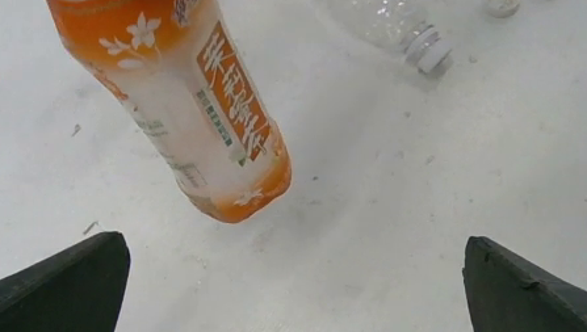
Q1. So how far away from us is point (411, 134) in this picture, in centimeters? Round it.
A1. Depth: 46 centimeters.

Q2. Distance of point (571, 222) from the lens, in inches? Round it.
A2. About 17 inches from the camera.

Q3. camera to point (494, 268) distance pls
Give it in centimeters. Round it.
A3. The camera is 12 centimeters from point (494, 268).

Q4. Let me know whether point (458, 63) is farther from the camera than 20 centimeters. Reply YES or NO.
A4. YES

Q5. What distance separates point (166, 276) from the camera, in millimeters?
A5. 436 millimeters from the camera.

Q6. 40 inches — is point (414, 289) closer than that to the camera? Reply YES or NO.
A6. YES

